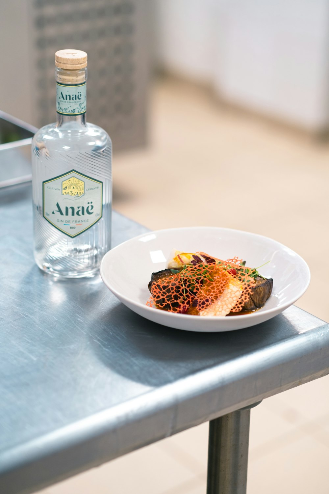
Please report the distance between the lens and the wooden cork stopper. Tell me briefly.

The wooden cork stopper appears at a camera distance of 99.9cm.

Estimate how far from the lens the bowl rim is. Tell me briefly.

From where the picture was taken, the bowl rim is about 93.9cm away.

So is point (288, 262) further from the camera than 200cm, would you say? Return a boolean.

false

